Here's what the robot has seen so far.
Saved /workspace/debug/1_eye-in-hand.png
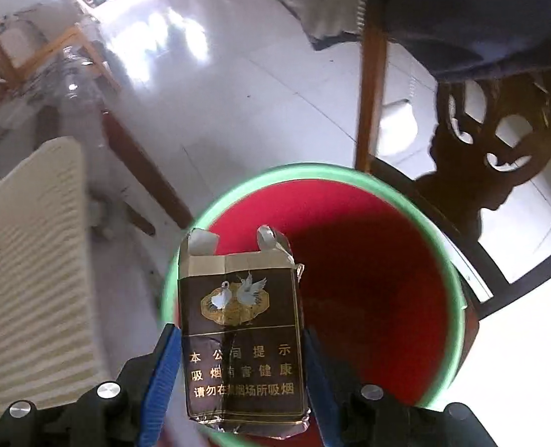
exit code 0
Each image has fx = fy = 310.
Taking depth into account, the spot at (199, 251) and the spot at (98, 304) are 8.4 centimetres apart.
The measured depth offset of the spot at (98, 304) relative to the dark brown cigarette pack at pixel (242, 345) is 4.9 centimetres.
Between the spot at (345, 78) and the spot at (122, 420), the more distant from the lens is the spot at (345, 78).
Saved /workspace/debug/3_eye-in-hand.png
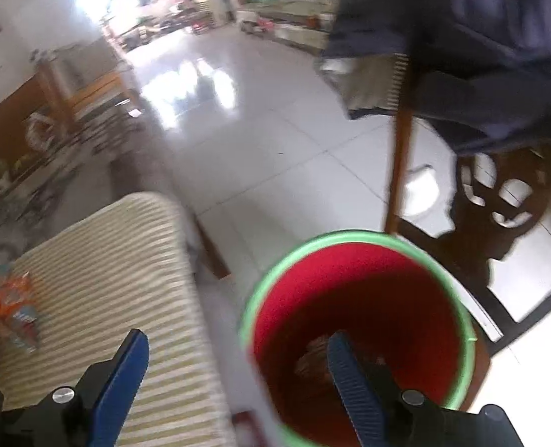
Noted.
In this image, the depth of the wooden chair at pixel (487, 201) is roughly 38.1 centimetres.
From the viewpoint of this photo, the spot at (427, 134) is 149.0 centimetres away.
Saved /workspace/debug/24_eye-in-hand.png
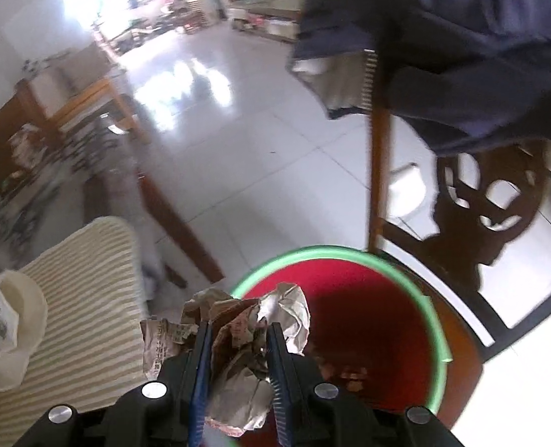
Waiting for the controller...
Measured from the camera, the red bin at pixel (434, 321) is 26.7 centimetres away.
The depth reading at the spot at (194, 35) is 386.6 centimetres.
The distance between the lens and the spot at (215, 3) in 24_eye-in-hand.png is 380.2 centimetres.
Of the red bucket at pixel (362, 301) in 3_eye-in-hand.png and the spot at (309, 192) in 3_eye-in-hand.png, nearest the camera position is the red bucket at pixel (362, 301) in 3_eye-in-hand.png.
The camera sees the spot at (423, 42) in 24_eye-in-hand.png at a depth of 25.5 centimetres.
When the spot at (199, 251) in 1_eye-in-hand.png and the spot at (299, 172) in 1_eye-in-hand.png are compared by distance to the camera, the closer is the spot at (199, 251) in 1_eye-in-hand.png.
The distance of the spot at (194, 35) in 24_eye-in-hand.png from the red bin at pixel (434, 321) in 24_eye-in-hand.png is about 482.5 centimetres.
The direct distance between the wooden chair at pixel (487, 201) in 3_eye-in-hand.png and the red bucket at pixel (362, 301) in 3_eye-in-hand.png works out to 24.8 centimetres.
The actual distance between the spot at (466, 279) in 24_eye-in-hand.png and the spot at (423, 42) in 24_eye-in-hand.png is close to 36.0 centimetres.
